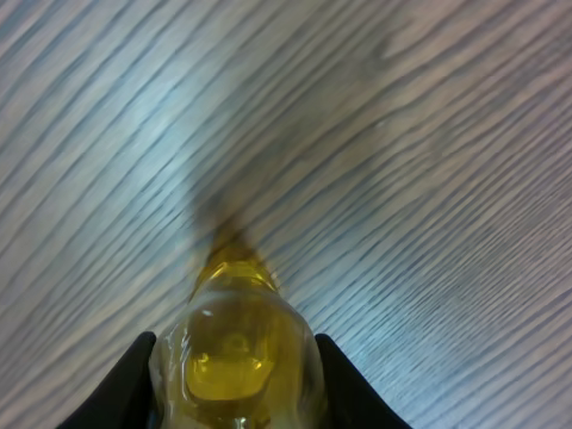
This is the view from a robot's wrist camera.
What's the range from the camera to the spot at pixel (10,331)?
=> Around 185 mm.
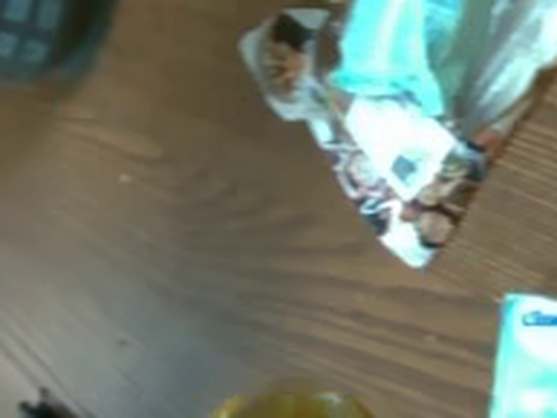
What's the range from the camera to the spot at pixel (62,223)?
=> Around 691 mm.
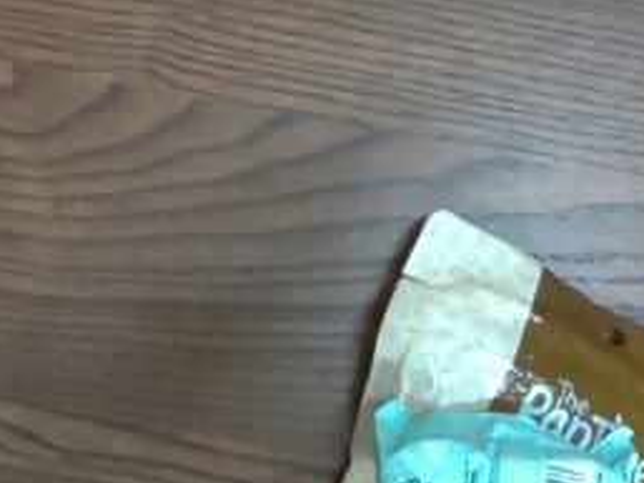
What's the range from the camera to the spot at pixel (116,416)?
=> Around 296 mm.
